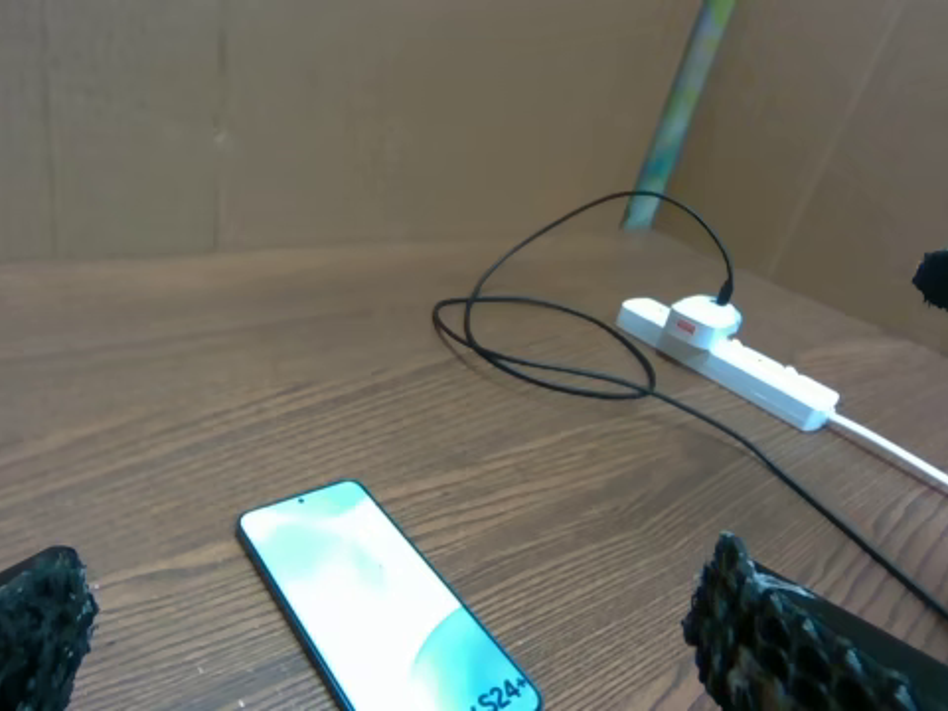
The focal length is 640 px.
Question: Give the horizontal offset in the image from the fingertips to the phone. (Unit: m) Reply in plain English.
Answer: Estimate: 0.014 m left.

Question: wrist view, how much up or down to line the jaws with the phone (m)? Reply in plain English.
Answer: Shift 0.162 m down to line up.

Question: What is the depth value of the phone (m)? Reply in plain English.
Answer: 0.297 m.

